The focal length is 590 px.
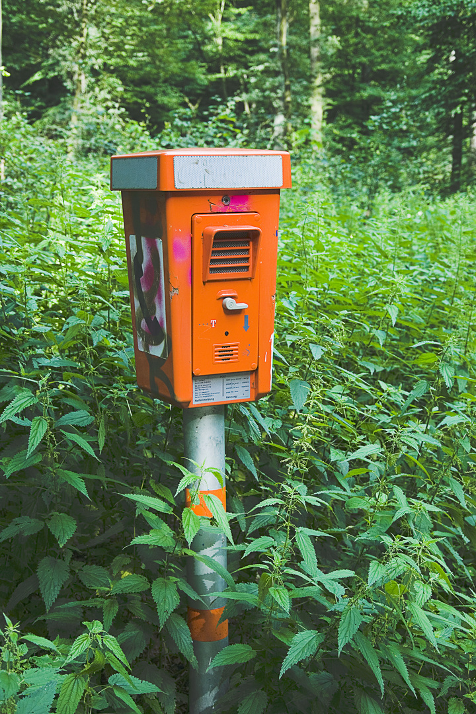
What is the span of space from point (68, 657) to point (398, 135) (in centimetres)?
1789

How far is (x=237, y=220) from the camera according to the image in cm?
212

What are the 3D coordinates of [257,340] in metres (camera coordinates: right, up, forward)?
(0.07, 0.06, 2.26)

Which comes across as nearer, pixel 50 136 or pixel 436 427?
pixel 436 427

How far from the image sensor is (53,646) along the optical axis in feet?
5.24

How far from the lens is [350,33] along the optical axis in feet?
78.9

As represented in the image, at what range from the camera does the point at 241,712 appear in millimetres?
1855

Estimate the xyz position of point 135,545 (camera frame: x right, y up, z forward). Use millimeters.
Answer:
(-414, -757, 2391)

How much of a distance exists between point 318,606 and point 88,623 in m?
1.07

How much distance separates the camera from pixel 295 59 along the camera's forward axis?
20719mm

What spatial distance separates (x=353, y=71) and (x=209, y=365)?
2794 cm

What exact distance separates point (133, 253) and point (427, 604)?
174 cm

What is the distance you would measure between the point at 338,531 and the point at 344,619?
0.51 m

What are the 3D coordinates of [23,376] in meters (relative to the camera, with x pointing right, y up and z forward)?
(-0.87, -0.08, 2.41)

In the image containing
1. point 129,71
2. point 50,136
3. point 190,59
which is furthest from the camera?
point 190,59

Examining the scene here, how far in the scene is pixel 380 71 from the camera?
26.8m

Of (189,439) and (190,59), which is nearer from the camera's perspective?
(189,439)

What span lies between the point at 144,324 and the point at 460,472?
2.16 m

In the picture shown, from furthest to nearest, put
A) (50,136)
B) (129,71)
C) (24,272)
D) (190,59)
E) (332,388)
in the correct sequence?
(190,59)
(129,71)
(50,136)
(332,388)
(24,272)

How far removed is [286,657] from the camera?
1.78m

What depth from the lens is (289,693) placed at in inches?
81.5

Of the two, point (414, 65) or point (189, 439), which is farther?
point (414, 65)

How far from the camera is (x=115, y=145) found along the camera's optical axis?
14.0 m
